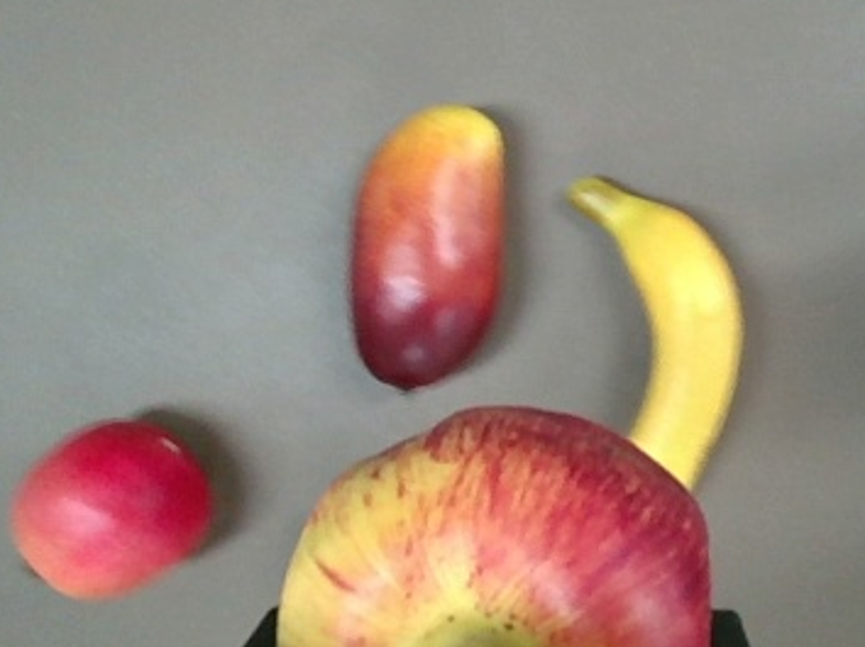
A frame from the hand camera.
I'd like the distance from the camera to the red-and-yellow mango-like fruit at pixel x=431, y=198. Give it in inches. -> About 15.0 in from the camera.
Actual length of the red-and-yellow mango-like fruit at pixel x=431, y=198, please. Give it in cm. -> around 11.4 cm
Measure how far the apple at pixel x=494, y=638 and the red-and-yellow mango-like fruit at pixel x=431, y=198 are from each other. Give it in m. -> It comes to 0.276 m.
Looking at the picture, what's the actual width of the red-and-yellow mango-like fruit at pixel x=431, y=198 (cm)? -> I'd estimate 6.1 cm.
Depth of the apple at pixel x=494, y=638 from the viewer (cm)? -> About 12.5 cm.
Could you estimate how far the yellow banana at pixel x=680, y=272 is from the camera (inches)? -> Estimated at 15.6 in.
